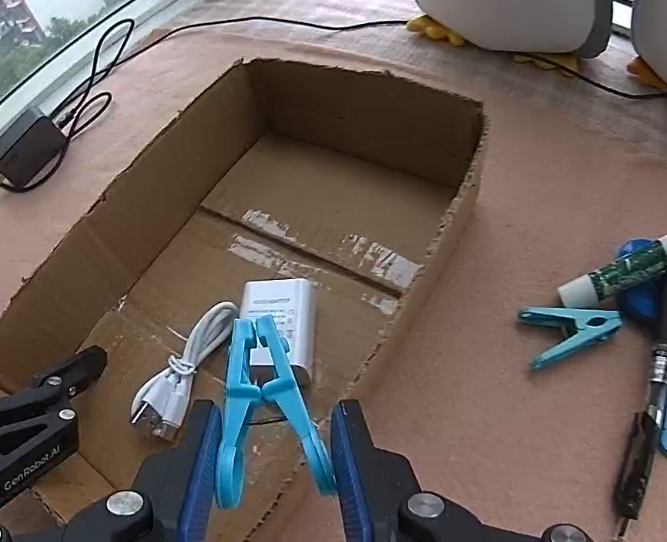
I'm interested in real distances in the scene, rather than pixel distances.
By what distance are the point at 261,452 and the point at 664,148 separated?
1.126 ft

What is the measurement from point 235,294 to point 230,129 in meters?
0.12

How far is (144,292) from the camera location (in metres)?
0.27

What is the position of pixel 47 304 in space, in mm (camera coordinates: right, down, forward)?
(-154, 17, 224)

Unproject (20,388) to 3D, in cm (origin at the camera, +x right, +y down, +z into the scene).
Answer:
(-17.4, 6.5, 21.8)

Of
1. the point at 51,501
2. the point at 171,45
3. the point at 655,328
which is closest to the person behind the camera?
the point at 51,501

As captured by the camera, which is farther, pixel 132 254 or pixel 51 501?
pixel 132 254

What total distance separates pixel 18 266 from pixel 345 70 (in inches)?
10.89

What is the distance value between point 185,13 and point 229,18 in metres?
0.08

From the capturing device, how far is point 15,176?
1.161 feet

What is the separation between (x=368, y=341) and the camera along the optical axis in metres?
0.23

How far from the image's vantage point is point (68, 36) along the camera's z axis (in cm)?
45.9

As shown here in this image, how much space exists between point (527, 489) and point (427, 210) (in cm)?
16.0

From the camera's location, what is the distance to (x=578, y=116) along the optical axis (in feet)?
1.03

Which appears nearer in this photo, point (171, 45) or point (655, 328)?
point (655, 328)

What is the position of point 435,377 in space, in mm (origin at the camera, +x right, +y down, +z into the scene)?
(50, 50, 222)

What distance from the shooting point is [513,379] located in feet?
0.71

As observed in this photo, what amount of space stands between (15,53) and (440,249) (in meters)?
0.51

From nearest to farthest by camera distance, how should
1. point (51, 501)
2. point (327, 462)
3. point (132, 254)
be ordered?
point (327, 462) → point (51, 501) → point (132, 254)

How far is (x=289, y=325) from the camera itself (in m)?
0.22

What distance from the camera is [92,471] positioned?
0.676 feet

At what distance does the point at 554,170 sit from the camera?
0.932ft
